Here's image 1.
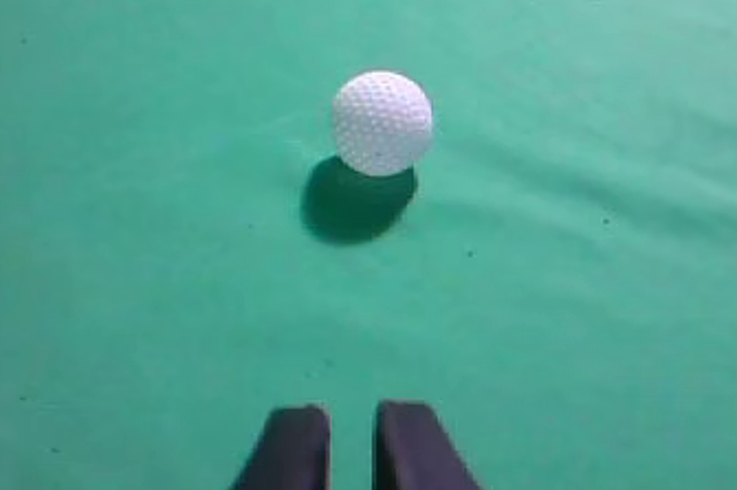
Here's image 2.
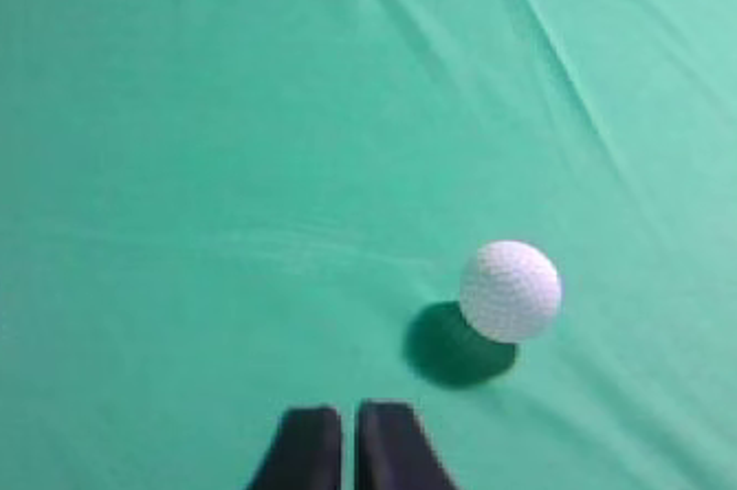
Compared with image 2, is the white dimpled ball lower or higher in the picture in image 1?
Higher.
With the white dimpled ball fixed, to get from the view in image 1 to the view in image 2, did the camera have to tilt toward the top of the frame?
Yes.
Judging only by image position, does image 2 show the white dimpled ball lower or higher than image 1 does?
Lower.
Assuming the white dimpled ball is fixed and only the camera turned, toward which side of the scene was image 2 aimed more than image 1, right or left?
Left.
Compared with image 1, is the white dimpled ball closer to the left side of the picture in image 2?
No.
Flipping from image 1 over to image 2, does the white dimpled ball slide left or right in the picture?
Right.
